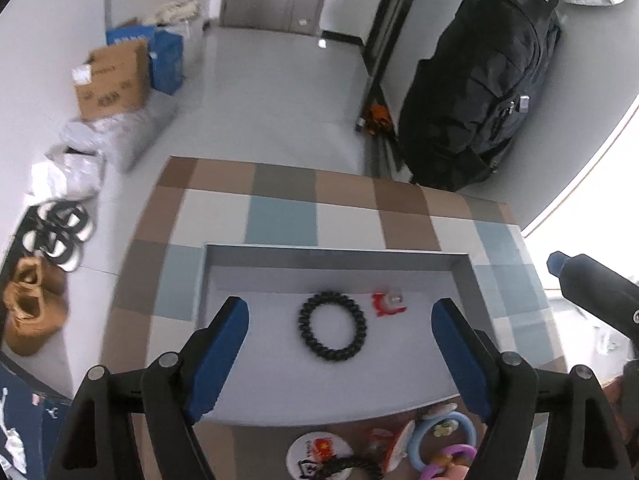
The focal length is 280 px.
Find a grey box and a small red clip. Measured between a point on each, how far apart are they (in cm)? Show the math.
Grey box: pixel (335, 253), depth ≈ 16.9 cm
Small red clip: pixel (388, 304), depth ≈ 20.8 cm
Offset across the image ≈ 5.9 cm
Depth offset = 20.8 - 16.9 = 3.9 cm
Distance = √(offset across the image² + depth offset²) = √(5.9² + 3.9²) = 7.1 cm
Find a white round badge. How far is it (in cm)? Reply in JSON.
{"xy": [319, 453], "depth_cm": 13.6}
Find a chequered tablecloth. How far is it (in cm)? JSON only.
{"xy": [285, 212], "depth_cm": 25.2}
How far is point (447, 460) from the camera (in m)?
0.14
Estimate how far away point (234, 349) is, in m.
0.09
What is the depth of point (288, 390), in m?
0.16
